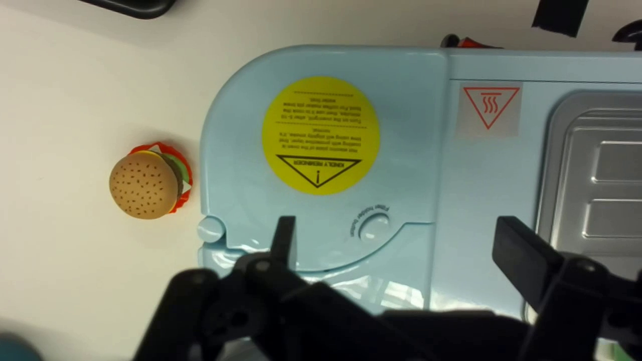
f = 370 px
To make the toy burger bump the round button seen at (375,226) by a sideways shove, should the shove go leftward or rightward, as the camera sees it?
Rightward
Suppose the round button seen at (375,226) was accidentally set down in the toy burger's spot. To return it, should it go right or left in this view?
Right
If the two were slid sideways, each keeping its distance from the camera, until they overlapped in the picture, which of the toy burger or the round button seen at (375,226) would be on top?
The round button
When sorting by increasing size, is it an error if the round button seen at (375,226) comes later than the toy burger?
Yes
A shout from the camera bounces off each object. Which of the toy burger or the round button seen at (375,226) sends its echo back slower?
The toy burger
